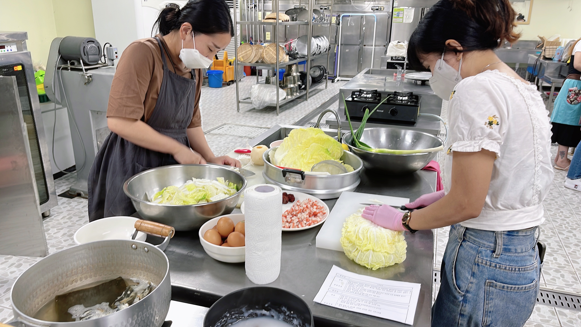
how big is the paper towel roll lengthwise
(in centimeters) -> about 21.0cm
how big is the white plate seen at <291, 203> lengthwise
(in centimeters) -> about 26.7cm
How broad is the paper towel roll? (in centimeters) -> about 7.6cm
